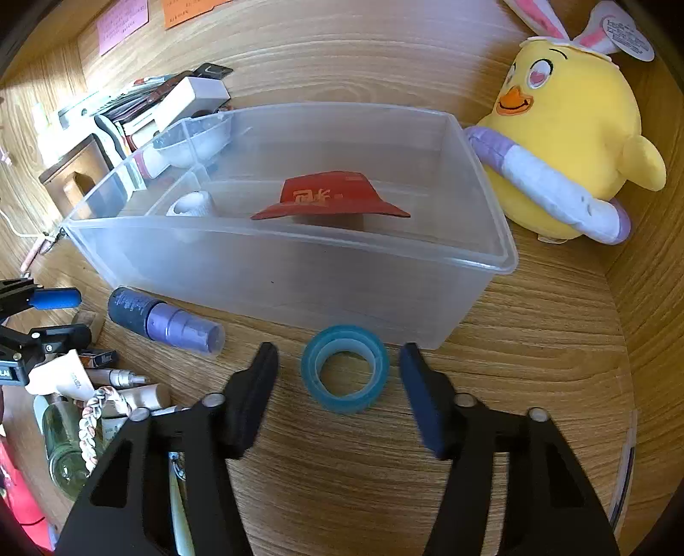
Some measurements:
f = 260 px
Measured point to point, the white tape roll at pixel column 190, row 204 and the blue tape roll at pixel column 345, row 368 are 166 millimeters apart.
A string stretched from point column 477, row 122 to point column 169, row 337 would measure 340 millimeters.
The distance between the camera and the blue tape roll at pixel column 345, row 368 comes out to 126 millimeters.
The z-distance from the camera to the white tape roll at pixel column 190, row 204 is 178 millimeters.
